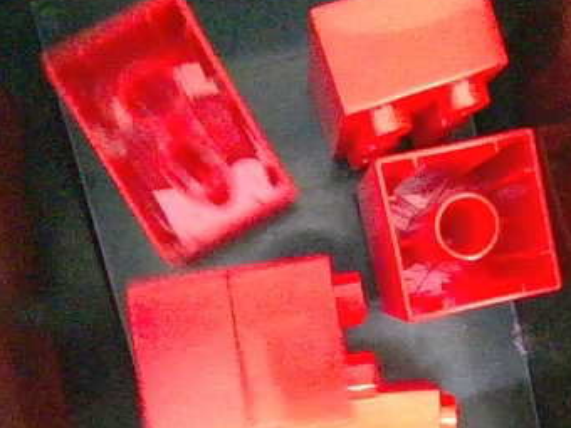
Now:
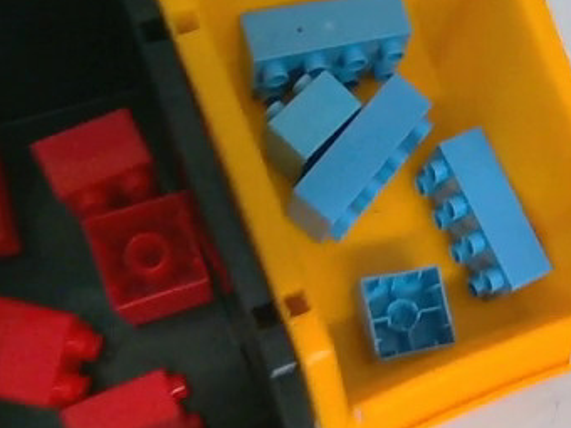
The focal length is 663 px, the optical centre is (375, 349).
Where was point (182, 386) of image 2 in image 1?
[452, 421]
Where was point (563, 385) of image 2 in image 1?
out of view
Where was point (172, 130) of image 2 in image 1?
out of view
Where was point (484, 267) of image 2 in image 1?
out of view
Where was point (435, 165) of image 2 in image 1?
out of view
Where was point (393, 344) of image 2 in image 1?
out of view
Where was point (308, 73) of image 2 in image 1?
out of view
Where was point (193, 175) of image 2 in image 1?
out of view
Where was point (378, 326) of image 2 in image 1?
out of view
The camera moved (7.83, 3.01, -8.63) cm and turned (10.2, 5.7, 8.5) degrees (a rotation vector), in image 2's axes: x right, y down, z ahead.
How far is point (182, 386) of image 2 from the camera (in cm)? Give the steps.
In image 1: (452, 421)
Lens distortion: small
Without the rotation = (452, 421) rotated by (-10.2, -5.7, -8.5) degrees = (406, 535)
Parallax in x = 406 - 182 = 224 px
Pixels from centre = 406 - 375 = 31 px
Depth = (focal length * move right - pixels from centre * move ahead) / parallax = (663 * 7.83 - 31 * (-8.63)) / 224 = (5191.29 - (-267.53)) / 224 = 5458.82 / 224 = 24.4 cm
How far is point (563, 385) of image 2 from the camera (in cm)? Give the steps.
In image 1: out of view, so can't triangulate
Estimated depth ~ 29.1 cm
